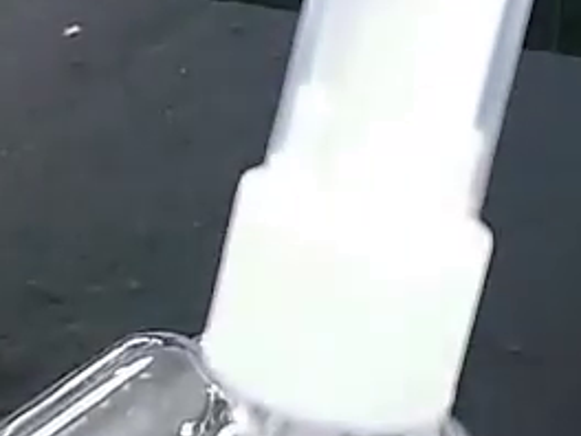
How distant is the point at (x=540, y=144) from the point at (x=392, y=102)? Answer in millimetres. 323mm.
What depth does the camera see the point at (x=93, y=318) at? Answer in millimetres. 338mm.
If you measured straight from the point at (x=141, y=210) to the point at (x=185, y=111) with a ruler, what would you get? Answer in millimetres. 69mm.
how far away is the point at (x=93, y=318) from the point at (x=7, y=260)
Answer in millimetres. 46mm.
I'm trying to tell which is farther from the camera, the point at (x=185, y=111) or the point at (x=7, y=260). The point at (x=185, y=111).
Relative to the camera, is the point at (x=392, y=102) farther off than the point at (x=141, y=210)? Nope.
Checking: how far is the point at (x=540, y=144) from my camera right now? Answer in millimetres. 391mm.
What depth does the camera see the point at (x=150, y=232) at? Answer in millimetres. 370mm.
